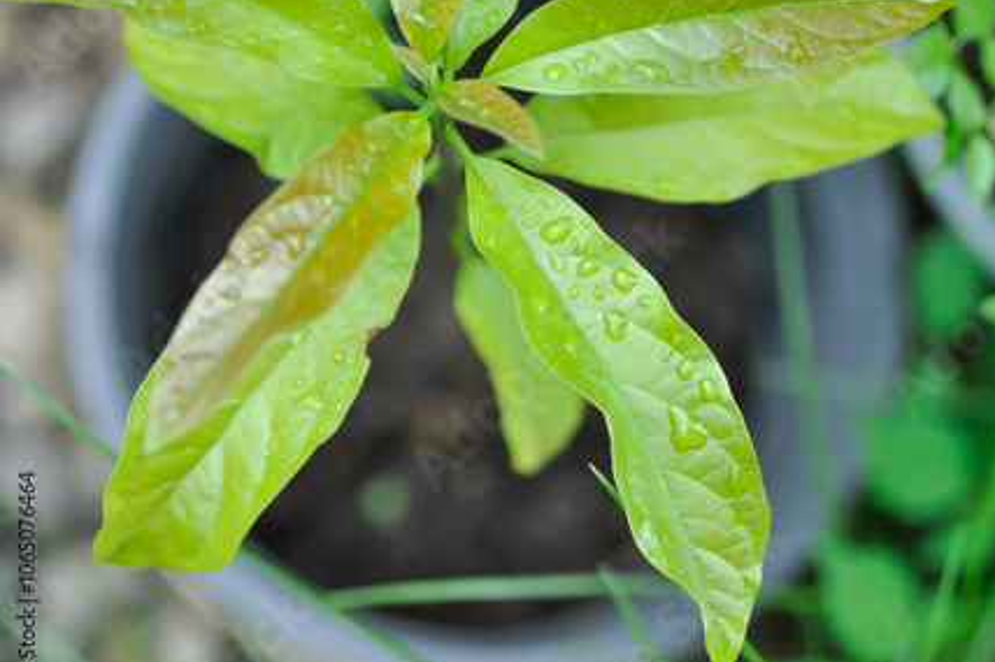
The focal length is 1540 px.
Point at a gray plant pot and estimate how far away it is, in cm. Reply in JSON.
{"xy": [514, 656], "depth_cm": 55.4}
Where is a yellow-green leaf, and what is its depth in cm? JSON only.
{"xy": [635, 391], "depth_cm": 37.5}
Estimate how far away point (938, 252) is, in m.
0.615
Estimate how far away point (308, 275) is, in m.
0.344
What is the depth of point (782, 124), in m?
0.410
